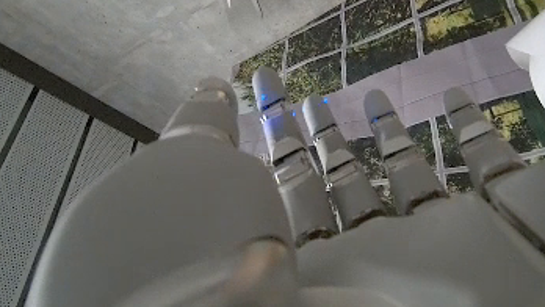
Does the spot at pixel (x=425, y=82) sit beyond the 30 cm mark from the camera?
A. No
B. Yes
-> B
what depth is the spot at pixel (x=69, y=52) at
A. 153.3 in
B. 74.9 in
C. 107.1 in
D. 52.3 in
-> D
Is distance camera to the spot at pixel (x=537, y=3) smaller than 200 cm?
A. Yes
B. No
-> A
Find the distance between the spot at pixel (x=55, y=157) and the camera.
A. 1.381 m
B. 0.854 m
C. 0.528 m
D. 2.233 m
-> A
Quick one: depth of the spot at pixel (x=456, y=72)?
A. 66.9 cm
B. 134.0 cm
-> A
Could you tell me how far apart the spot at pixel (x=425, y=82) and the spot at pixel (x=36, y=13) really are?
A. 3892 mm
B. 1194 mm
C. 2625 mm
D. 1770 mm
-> B
